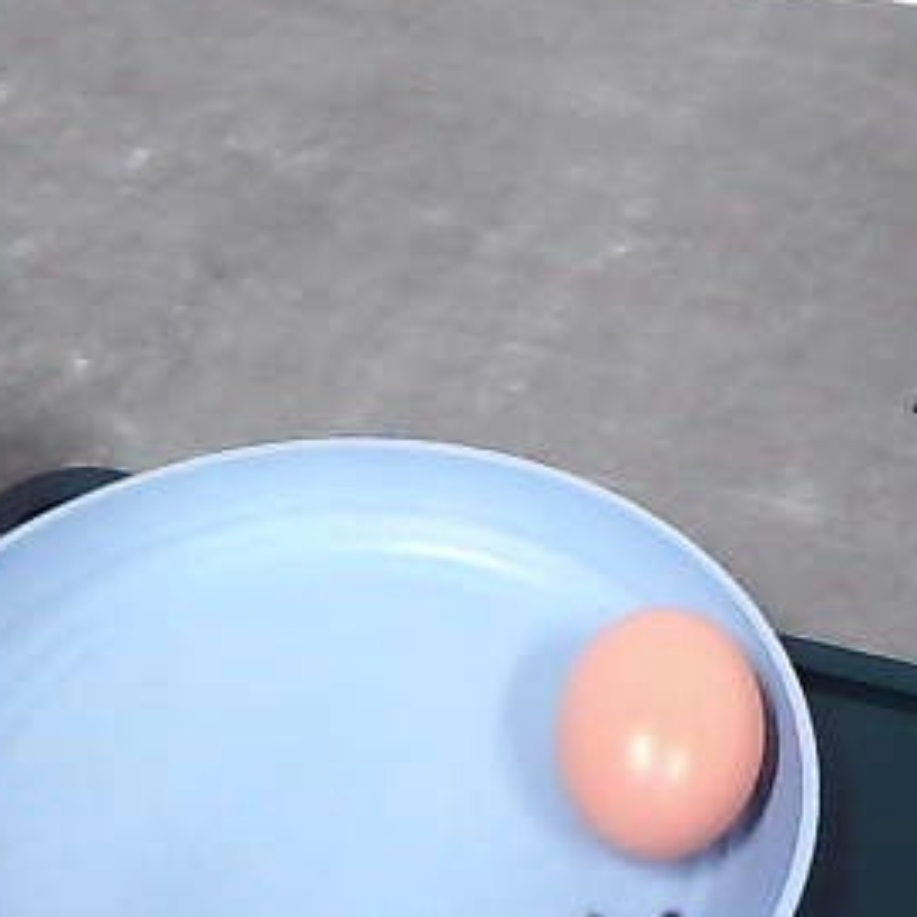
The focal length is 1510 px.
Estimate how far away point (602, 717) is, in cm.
29.8
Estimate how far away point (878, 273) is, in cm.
49.8
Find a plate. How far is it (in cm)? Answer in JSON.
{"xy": [183, 834], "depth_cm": 31.7}
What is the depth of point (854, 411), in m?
0.443
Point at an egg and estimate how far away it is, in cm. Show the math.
Location: (660, 737)
Edges: (660, 609), (660, 858)
Size in pixels = 858 − 609 = 249 px
Real size ≈ 5.1 cm
Distance = focal length × real size ÷ size in pixels = 1510 × 5.1 ÷ 249 = 30.9 cm
